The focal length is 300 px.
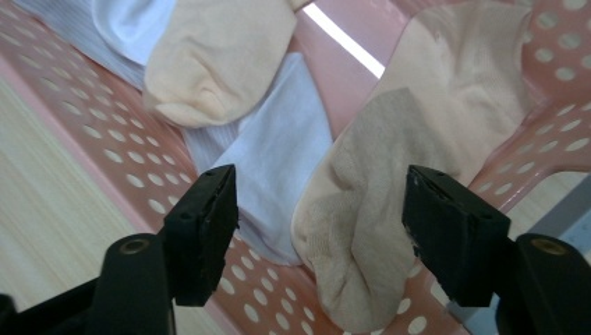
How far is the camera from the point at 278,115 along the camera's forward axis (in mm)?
174

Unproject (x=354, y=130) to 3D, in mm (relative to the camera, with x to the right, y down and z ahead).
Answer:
(33, -20, 168)

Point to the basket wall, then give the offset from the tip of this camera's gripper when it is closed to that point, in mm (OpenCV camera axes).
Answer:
(105, 140), offset (-95, -19, 24)

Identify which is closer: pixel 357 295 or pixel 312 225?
pixel 357 295

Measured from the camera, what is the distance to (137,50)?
0.193m

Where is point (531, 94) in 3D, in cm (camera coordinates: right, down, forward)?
(14.5, -4.5, 18.4)

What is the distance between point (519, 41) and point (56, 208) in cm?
30.6

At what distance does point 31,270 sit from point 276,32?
22.9 centimetres

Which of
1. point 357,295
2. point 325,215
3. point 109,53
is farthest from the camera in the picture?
point 109,53

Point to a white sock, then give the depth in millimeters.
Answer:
[279,161], 176 millimeters

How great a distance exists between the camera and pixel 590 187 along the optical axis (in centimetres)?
11.1

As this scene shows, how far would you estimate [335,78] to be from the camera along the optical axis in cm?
19.3

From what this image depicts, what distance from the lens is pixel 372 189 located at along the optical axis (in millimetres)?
154

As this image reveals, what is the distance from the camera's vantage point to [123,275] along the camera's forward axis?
0.056 meters

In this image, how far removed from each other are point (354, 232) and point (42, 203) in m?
0.212

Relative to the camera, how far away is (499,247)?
0.223 feet

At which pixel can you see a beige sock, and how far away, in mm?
[389, 161], 157 mm

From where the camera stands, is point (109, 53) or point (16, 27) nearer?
point (16, 27)

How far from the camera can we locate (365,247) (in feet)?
0.485

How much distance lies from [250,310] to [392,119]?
114 mm
